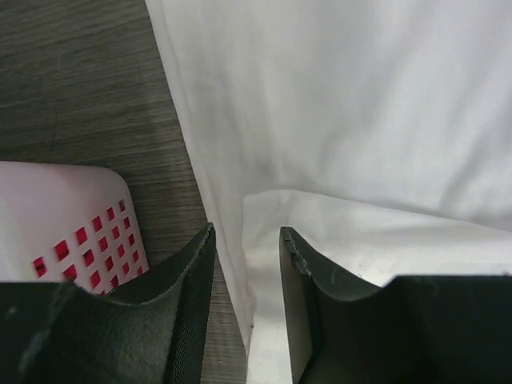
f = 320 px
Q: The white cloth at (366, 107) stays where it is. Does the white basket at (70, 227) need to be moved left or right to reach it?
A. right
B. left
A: A
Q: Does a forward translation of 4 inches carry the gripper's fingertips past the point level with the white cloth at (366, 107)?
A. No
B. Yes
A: B
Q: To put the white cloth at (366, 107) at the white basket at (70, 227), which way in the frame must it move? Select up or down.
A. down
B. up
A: A
